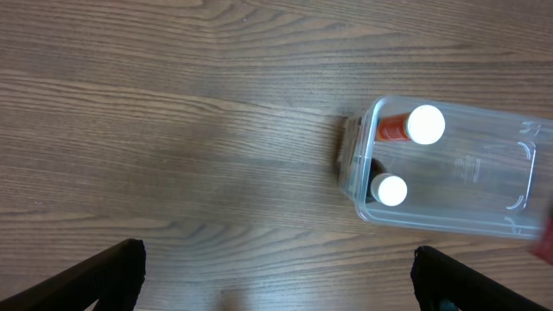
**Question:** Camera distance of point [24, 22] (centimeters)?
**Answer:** 32.6

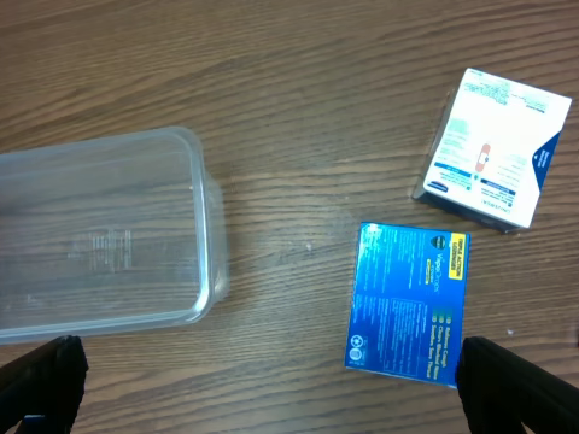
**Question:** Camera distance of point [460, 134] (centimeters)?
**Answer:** 30.8

